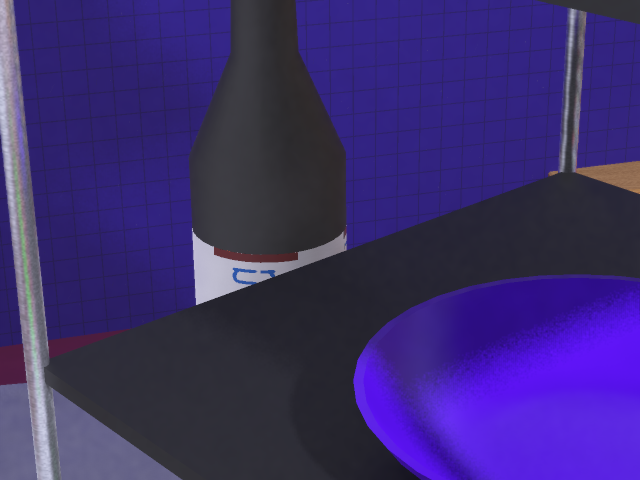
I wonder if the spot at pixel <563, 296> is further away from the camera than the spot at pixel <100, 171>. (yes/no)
no
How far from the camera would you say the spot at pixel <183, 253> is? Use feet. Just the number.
9.8
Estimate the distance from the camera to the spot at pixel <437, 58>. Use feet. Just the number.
9.8
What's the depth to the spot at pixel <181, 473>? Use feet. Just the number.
1.4
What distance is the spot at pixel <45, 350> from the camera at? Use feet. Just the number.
1.6
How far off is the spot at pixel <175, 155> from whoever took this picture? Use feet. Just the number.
9.5
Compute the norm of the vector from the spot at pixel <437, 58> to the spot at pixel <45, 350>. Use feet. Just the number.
8.3
